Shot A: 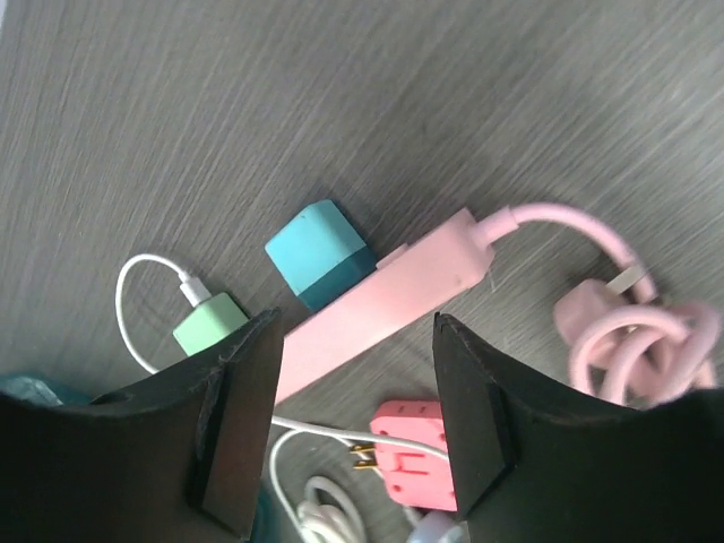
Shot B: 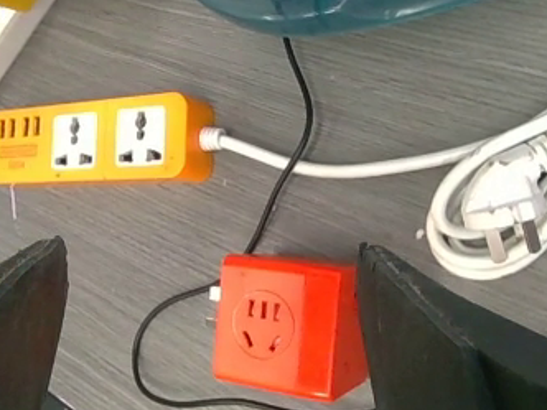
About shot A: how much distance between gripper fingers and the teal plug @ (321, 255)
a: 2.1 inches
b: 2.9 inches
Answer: b
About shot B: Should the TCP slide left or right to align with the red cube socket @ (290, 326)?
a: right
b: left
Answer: a
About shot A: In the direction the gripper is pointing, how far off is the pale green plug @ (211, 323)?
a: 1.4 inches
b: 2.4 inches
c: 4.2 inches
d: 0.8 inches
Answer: b
